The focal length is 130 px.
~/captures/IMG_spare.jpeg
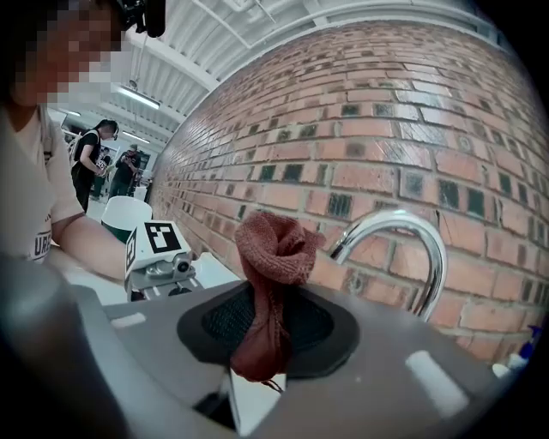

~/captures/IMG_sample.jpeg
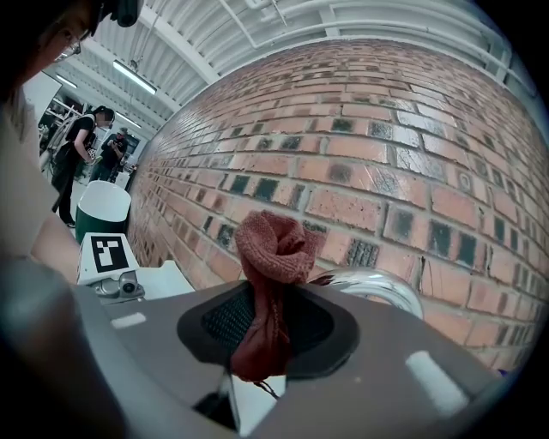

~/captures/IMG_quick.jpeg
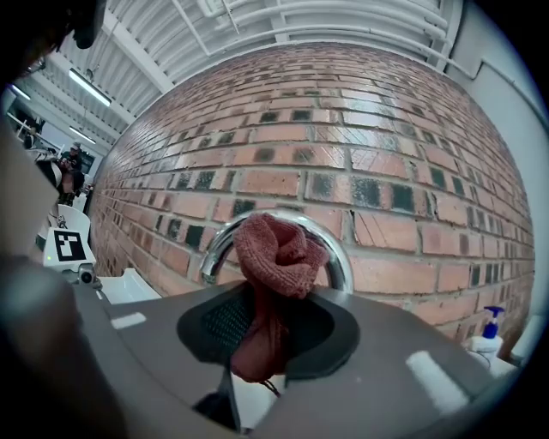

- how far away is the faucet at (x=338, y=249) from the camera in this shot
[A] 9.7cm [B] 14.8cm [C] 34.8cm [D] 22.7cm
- [A] 9.7cm
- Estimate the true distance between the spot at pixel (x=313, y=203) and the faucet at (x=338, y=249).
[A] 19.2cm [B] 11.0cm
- [B] 11.0cm
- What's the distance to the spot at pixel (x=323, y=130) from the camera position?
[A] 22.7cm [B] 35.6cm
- [A] 22.7cm
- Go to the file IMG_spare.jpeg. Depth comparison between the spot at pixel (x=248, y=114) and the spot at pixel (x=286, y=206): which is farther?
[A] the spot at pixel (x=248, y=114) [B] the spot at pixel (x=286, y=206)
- [A] the spot at pixel (x=248, y=114)
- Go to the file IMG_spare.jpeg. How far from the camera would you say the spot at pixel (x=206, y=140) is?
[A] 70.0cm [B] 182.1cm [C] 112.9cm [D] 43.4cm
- [A] 70.0cm
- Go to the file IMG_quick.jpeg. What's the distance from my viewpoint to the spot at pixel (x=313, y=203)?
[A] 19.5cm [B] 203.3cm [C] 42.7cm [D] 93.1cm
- [A] 19.5cm
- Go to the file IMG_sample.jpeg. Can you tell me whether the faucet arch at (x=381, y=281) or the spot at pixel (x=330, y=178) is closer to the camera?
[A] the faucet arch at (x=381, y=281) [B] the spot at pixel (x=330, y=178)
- [A] the faucet arch at (x=381, y=281)
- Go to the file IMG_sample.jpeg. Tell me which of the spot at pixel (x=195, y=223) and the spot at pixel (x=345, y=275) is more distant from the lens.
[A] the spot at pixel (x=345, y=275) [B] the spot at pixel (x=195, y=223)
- [B] the spot at pixel (x=195, y=223)
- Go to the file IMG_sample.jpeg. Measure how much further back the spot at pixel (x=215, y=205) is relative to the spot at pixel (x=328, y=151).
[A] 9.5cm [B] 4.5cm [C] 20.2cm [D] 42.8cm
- [A] 9.5cm
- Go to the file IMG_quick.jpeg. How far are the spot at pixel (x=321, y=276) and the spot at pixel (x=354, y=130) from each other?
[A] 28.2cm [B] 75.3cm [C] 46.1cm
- [A] 28.2cm
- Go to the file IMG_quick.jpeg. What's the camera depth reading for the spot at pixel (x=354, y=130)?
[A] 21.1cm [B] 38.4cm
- [A] 21.1cm
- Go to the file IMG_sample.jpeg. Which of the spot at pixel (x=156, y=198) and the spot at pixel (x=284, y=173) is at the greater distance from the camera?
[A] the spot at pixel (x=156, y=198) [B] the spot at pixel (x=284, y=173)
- [A] the spot at pixel (x=156, y=198)
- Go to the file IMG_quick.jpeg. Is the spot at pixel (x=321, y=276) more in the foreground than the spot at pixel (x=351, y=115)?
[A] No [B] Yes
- [B] Yes
